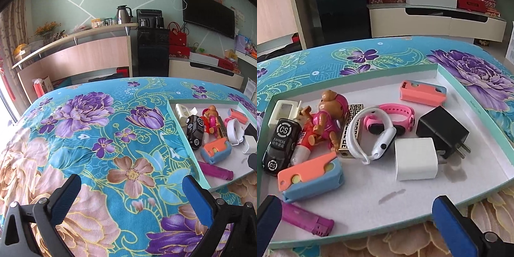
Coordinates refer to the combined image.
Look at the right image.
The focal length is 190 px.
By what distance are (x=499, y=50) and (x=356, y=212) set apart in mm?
2092

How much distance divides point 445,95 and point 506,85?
7.15 inches

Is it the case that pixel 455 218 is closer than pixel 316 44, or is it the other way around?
pixel 455 218

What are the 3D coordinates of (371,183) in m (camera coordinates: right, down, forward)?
(-0.015, 0.058, 0.195)

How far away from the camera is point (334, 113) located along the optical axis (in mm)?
226

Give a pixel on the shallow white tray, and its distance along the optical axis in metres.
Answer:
(474, 114), 0.252 metres

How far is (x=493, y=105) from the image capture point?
0.284 metres

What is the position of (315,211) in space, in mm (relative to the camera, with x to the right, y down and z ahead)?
(-70, 84, 172)

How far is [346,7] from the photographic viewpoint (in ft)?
3.511

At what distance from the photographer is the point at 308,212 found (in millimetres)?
162

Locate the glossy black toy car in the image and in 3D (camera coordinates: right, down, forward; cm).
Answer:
[280,145], at (-11.6, 1.8, 19.0)

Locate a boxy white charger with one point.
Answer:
(416, 159)

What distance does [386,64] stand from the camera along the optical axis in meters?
0.369

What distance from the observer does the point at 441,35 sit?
1.395 m

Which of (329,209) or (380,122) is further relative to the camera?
(380,122)

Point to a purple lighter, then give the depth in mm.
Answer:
(307, 219), 155 mm

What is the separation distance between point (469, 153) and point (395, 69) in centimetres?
17.7

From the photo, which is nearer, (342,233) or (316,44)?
(342,233)

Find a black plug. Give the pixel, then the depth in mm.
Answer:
[442,128], 212 mm

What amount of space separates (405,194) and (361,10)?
4.204 ft

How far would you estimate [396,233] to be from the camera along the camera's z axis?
160 mm

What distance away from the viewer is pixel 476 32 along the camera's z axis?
141.5cm
